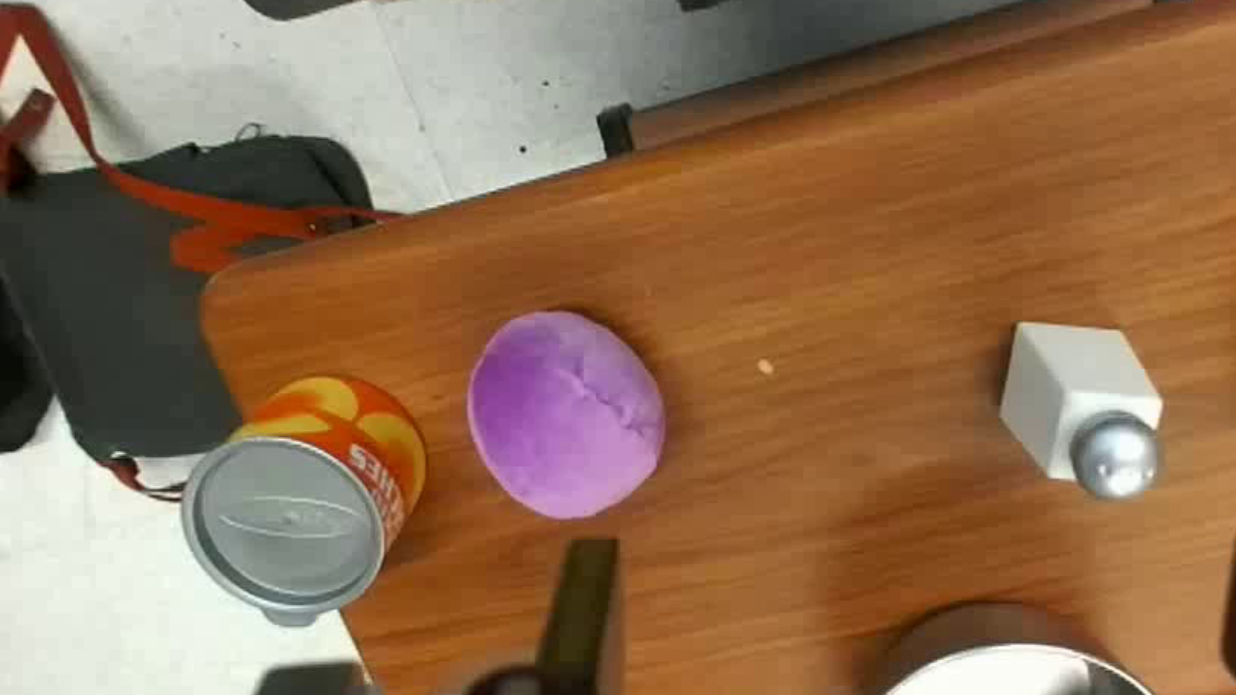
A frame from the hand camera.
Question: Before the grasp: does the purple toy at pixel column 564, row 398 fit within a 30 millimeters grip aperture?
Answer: No.

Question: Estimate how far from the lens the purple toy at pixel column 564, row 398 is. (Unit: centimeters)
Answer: Roughly 33.9 centimeters.

